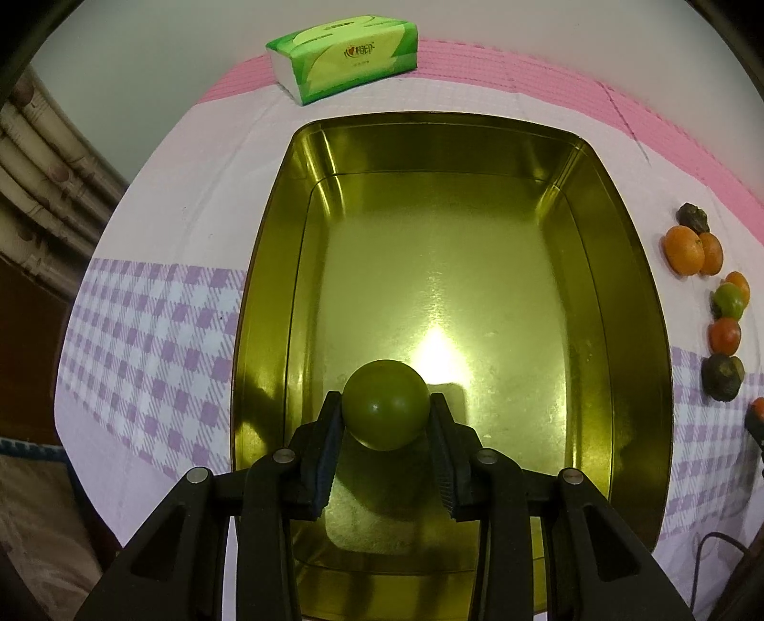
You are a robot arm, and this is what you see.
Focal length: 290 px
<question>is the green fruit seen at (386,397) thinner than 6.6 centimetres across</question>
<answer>yes</answer>
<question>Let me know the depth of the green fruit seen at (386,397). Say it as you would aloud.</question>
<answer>ten centimetres</answer>
